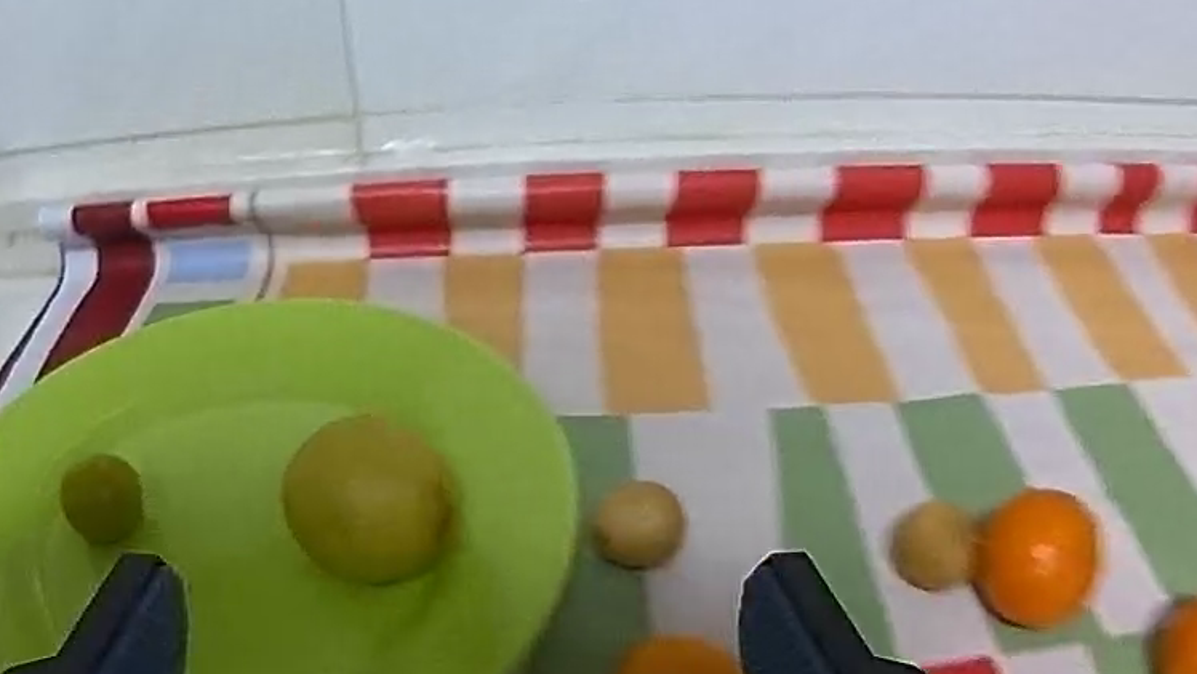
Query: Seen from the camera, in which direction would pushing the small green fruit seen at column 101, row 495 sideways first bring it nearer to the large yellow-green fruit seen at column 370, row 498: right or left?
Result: right
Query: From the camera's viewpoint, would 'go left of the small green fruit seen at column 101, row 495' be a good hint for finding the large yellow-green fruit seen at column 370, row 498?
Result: no
